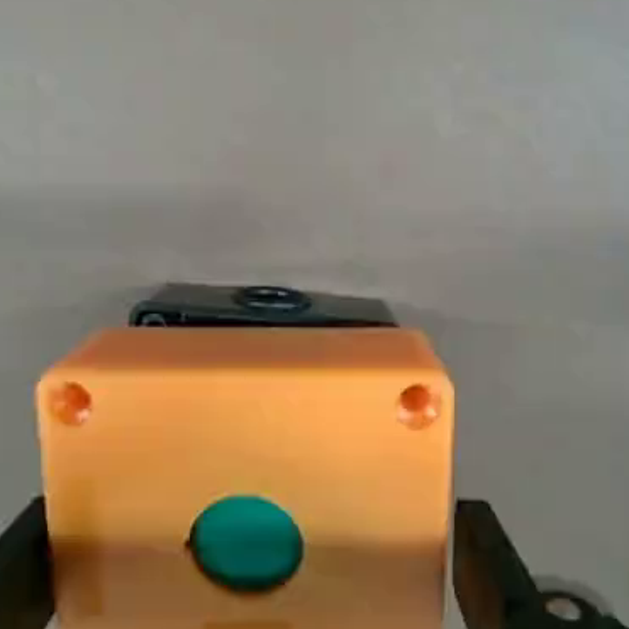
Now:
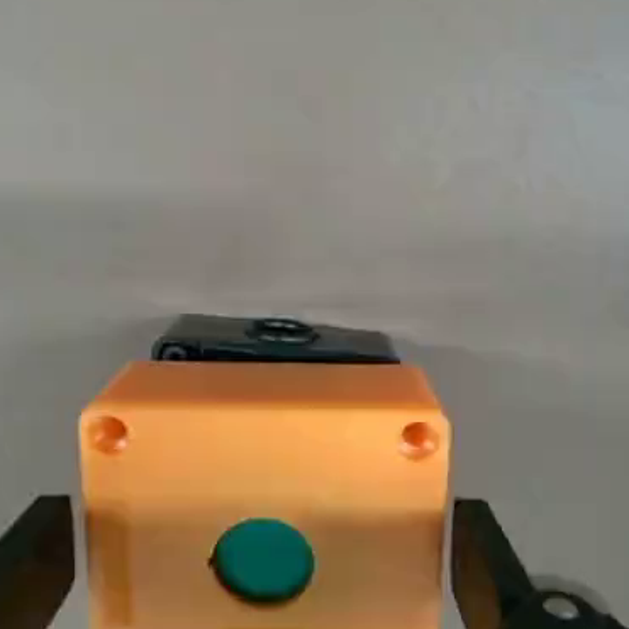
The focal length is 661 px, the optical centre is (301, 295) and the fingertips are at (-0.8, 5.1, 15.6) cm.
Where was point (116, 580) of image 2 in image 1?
[83, 566]
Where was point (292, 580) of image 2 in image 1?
[279, 565]
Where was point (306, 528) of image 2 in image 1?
[292, 505]
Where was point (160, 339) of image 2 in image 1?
[138, 306]
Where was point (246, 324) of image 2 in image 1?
[234, 292]
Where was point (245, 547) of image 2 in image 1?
[226, 527]
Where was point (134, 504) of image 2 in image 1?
[100, 480]
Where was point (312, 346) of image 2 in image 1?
[304, 312]
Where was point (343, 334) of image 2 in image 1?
[337, 301]
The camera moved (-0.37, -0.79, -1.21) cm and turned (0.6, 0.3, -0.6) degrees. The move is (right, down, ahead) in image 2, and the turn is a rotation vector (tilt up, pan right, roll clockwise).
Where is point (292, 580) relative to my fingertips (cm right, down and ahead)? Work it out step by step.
Match in image 1: (279, 565)
Lens distortion: small
Without the rotation = (279, 565) rotated by (-0.6, -0.3, 0.6) degrees = (273, 573)
Shift in x = 273 − 292 = -19 px
Pixels from centre = 273 − 301 = -28 px
Depth = (focal length × move right − pixels from centre × move ahead) / shift = (661 × (-0.37) − (-28) × (-1.21)) / (-19) = (-244.57 − 33.88) / (-19) = -278.45 / (-19) = 14.7 cm
Right of the camera = (x − centre x) × depth / focal length = (292 − 301) × 14.7 / 661 = -0.2 cm
Down from the camera = (y − centre y) × depth / focal length = (580 − 295) × 14.7 / 661 = 6.3 cm
Offset = (right, down, depth) − fingertips = (-0.2, 6.3, 14.7) − (-0.8, 5.1, 15.6) = (0.6, 1.2, -0.9) cm
Between the fingers? maybe
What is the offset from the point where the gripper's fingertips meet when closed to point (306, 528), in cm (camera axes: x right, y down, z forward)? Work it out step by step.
Match in image 1: (292, 505)
Lens distortion: small
Without the rotation = (292, 505) rotated by (-0.6, -0.3, 0.6) degrees = (286, 513)
Shift in x = 286 − 306 = -20 px
Pixels from centre = 286 − 301 = -15 px
Depth = (focal length × move right − pixels from centre × move ahead) / shift = (661 × (-0.37) − (-15) × (-1.21)) / (-20) = (-244.57 − 18.15) / (-20) = -262.72 / (-20) = 13.1 cm
Right of the camera = (x − centre x) × depth / focal length = (306 − 301) × 13.1 / 661 = 0.1 cm
Down from the camera = (y − centre y) × depth / focal length = (528 − 295) × 13.1 / 661 = 4.6 cm
Offset = (right, down, depth) − fingertips = (0.1, 4.6, 13.1) − (-0.8, 5.1, 15.6) = (0.9, -0.5, -2.5) cm
Between the fingers? yes
